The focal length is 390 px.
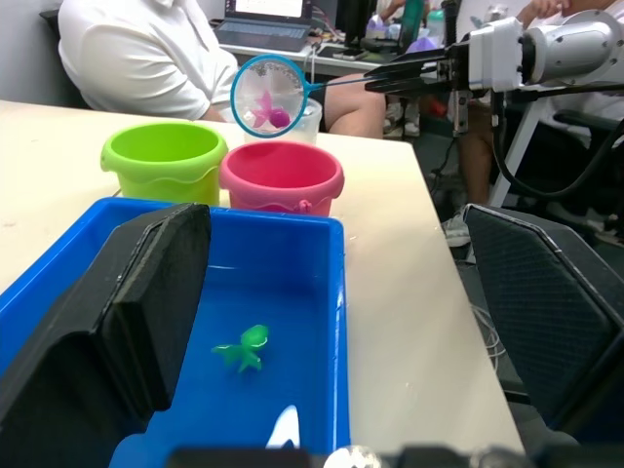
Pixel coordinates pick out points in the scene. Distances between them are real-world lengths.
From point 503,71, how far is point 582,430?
1.085 feet

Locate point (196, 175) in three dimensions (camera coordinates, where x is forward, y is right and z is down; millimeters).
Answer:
(350, -102, -53)

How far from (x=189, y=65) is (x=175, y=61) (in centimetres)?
4.1

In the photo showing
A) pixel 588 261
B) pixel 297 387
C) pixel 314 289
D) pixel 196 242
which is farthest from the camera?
pixel 314 289

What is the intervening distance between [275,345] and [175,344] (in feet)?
0.68

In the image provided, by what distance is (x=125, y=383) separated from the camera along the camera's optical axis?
0.06 meters

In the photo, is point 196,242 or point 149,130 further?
point 149,130

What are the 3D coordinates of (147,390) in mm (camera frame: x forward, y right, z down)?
(66, -28, 28)

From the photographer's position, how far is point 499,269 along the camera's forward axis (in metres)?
0.08

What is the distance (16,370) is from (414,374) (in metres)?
0.27

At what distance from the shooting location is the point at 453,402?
0.866ft

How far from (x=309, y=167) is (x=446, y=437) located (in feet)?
0.85

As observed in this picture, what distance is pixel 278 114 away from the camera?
39.5 centimetres

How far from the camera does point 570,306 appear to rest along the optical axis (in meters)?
0.06

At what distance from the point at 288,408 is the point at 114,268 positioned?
7.82 inches

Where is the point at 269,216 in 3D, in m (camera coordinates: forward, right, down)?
(0.297, -0.030, -0.012)

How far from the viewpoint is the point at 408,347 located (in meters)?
0.30

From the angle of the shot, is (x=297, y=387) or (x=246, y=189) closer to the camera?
(x=297, y=387)

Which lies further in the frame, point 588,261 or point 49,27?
point 49,27

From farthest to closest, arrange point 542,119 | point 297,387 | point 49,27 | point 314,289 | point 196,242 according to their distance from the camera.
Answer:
1. point 542,119
2. point 49,27
3. point 314,289
4. point 297,387
5. point 196,242

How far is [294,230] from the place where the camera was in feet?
0.98

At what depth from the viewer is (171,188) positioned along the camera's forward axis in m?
0.35

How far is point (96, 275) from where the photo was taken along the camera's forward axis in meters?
0.06
